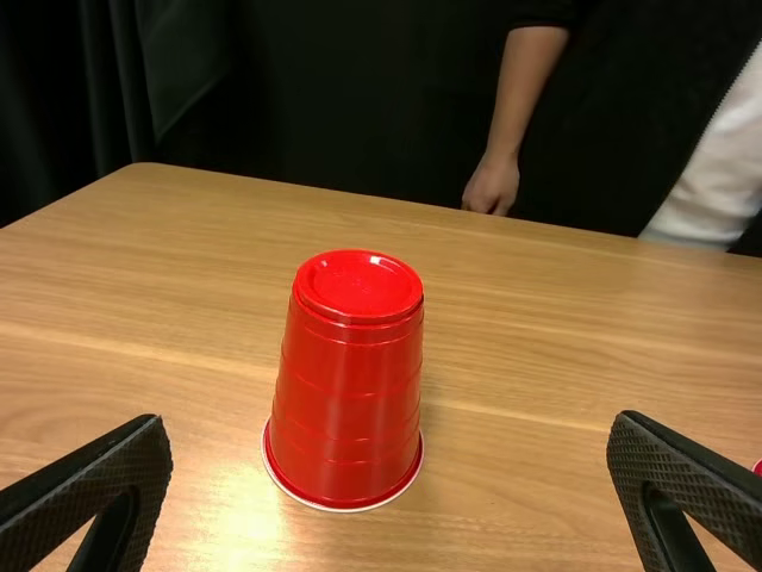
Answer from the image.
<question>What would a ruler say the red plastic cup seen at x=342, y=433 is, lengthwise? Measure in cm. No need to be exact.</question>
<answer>14 cm</answer>
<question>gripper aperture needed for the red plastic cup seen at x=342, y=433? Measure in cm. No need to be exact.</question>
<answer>7 cm</answer>
